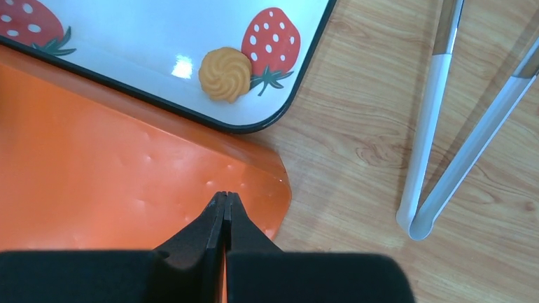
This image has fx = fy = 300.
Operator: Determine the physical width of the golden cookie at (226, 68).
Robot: about 0.041 m
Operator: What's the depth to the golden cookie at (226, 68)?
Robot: about 0.231 m
